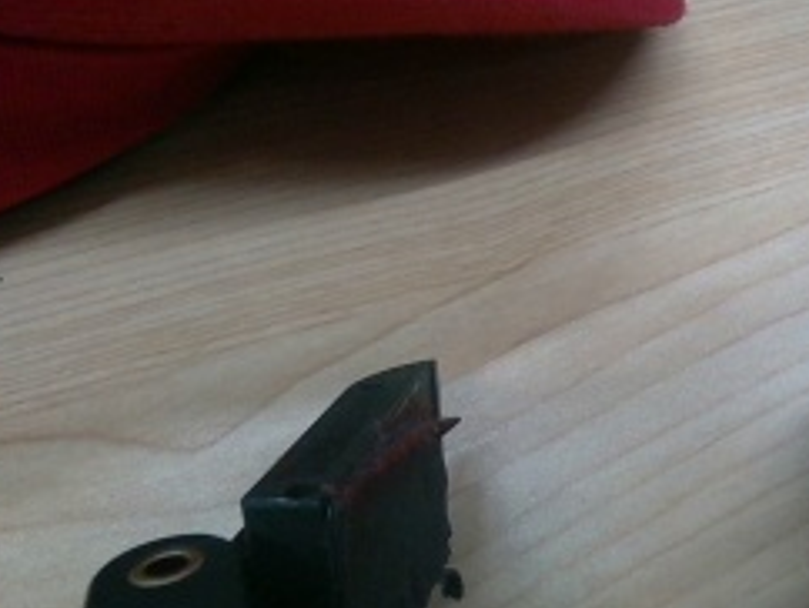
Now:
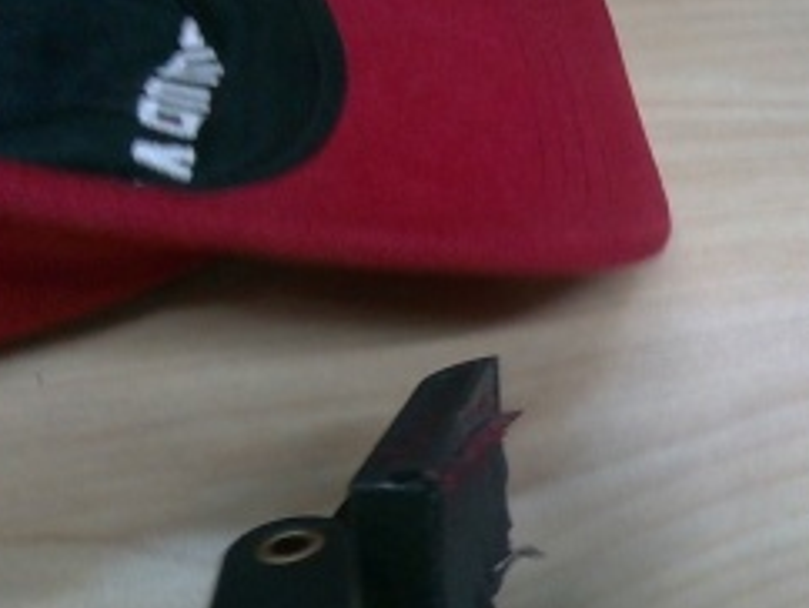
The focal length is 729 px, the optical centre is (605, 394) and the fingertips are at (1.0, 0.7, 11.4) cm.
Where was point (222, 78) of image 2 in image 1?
out of view
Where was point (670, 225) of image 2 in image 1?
[688, 22]
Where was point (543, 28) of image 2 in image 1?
out of view
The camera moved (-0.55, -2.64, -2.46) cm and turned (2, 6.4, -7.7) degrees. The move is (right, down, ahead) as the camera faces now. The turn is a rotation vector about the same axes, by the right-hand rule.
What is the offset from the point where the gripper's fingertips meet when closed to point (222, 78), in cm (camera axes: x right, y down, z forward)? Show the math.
Same point in image 1: out of view, so can't triangulate
Estimated depth ≈ 15.4 cm
Right of the camera ≈ -8.2 cm
Down from the camera ≈ -6.8 cm
Offset = (right, down, depth) - fingertips = (-8.2, -6.8, 15.4) - (1.0, 0.7, 11.4) = (-9.2, -7.5, 4.0) cm
Is that point where the fingertips would close? no
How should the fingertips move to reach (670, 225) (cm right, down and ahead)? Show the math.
Same point in image 1: (688, 22)
Lens distortion: small
With the camera's turn undone = (688, 22) rotated by (-2, -6.4, 7.7) degrees = (652, 66)
Disparity in y = 66 - 225 = -159 px
Pixels from centre = 66 - 394 = -328 px
Depth = (focal length * move down - pixels from centre * move ahead) / disparity = (729 * (-2.64) - (-328) * (-2.46)) / (-159) = (-1924.56 - 806.88) / (-159) = -2731.44 / (-159) = 17.2 cm
Right of the camera = (x - centre x) * depth / focal length = (670 - 605) * 17.2 / 729 = 1.5 cm
Down from the camera = (y - centre y) * depth / focal length = (225 - 394) * 17.2 / 729 = -4.0 cm
Offset = (right, down, depth) - fingertips = (1.5, -4.0, 17.2) - (1.0, 0.7, 11.4) = (0.5, -4.7, 5.8) cm
Is that point where the fingertips would close? no
